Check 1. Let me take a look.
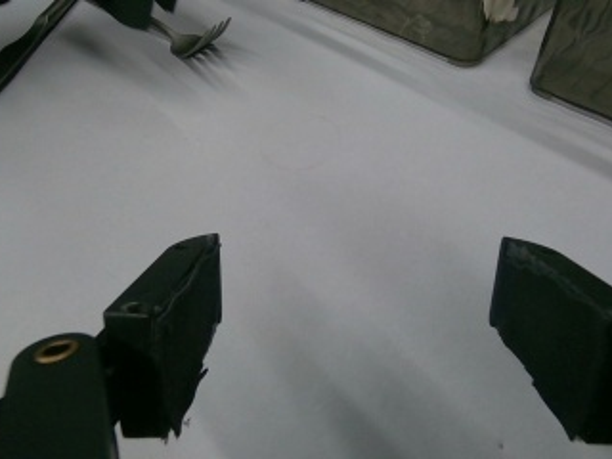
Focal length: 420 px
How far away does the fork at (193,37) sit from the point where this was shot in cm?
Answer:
27.1
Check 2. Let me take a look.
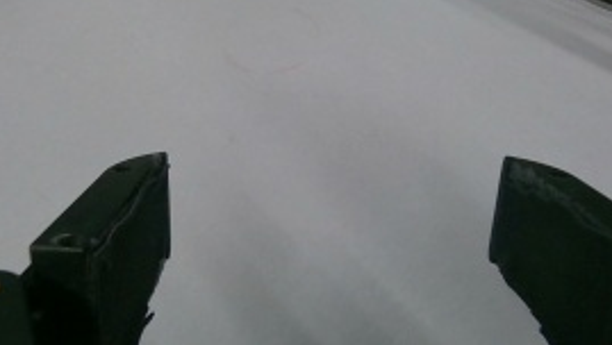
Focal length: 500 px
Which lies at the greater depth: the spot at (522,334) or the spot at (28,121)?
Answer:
spot at (28,121)
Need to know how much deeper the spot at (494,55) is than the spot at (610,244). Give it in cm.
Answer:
11.3
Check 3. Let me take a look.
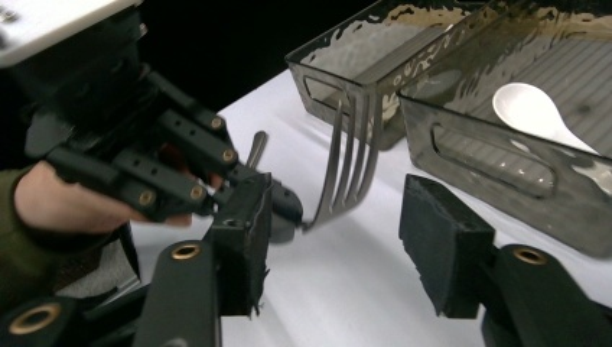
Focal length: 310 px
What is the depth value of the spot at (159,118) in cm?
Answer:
17.0
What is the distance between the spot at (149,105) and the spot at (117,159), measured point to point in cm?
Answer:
3.4
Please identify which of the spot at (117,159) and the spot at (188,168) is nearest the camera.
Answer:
spot at (117,159)
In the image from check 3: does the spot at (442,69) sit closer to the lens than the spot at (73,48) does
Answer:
No
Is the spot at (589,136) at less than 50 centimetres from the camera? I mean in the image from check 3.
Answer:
Yes
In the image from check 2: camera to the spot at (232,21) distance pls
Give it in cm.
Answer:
20.5
